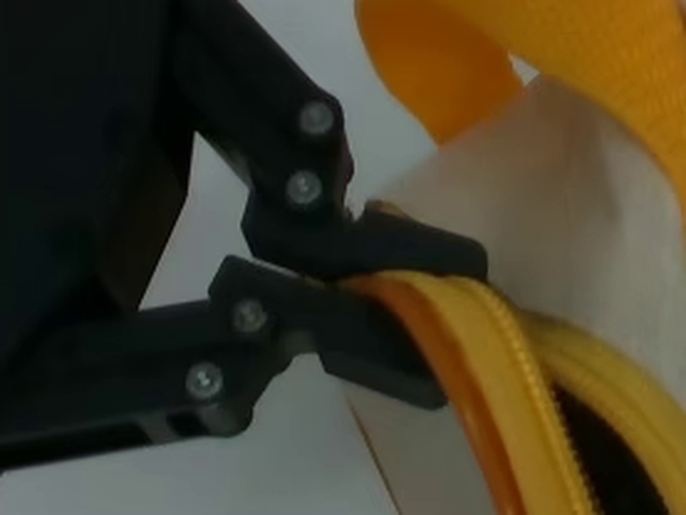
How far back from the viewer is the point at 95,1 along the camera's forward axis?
0.651ft

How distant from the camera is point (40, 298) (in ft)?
0.613

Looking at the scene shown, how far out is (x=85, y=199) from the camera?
0.190m

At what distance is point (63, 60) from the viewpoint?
0.643 ft

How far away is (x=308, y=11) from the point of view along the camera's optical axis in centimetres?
38.8

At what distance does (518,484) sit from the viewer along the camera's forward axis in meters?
0.175

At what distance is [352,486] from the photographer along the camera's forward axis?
0.348 metres

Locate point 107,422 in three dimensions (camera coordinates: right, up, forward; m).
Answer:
(-0.029, -0.021, 0.191)

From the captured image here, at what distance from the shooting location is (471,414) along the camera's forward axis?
0.586 feet

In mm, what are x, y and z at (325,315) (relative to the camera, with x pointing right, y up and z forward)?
(-2, -8, 196)

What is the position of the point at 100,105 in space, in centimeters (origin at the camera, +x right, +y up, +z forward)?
(-3.0, 1.9, 19.4)

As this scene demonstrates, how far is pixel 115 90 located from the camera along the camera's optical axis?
0.195 meters

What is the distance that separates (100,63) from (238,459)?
6.89 inches
